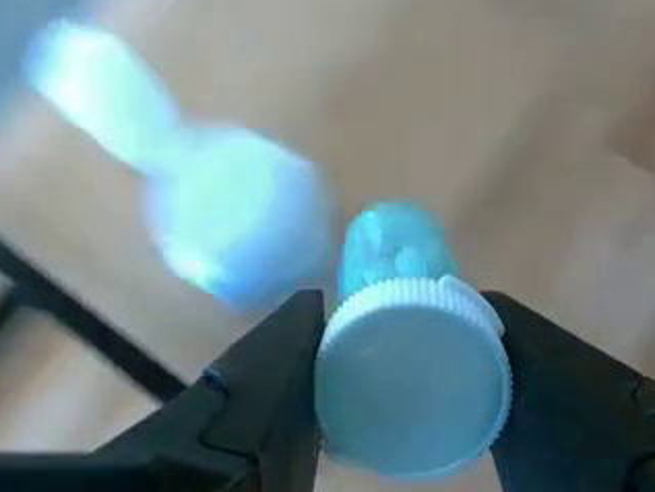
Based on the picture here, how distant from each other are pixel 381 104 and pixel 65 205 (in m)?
0.142

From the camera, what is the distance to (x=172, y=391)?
0.229 meters

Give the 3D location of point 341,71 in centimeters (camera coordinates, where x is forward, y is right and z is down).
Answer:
(28.5, 0.6, -7.5)

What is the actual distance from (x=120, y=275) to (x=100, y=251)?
0.014 meters

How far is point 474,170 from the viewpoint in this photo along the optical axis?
0.920 feet

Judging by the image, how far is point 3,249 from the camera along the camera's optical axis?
252mm

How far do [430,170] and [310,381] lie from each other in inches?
7.93

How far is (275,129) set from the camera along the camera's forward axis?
0.284 m

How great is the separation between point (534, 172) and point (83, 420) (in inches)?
12.47

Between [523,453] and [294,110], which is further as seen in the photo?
[294,110]

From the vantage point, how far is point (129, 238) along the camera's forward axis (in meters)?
0.284

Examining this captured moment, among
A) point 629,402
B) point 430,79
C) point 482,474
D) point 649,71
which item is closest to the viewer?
point 629,402

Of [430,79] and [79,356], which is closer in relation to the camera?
[430,79]

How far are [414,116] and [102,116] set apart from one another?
0.404ft

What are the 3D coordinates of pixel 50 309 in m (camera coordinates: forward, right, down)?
(0.244, -0.099, 0.022)

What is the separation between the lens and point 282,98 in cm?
28.6

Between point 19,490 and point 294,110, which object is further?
point 294,110

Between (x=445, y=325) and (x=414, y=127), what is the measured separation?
0.659 ft

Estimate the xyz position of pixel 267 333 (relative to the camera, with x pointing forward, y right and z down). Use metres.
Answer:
(0.088, -0.008, 0.011)

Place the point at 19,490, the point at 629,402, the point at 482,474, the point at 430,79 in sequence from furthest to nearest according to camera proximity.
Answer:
the point at 482,474 > the point at 430,79 > the point at 629,402 > the point at 19,490

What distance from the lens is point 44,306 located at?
245 mm

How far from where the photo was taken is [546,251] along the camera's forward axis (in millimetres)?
404

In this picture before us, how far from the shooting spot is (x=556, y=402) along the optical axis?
76 mm
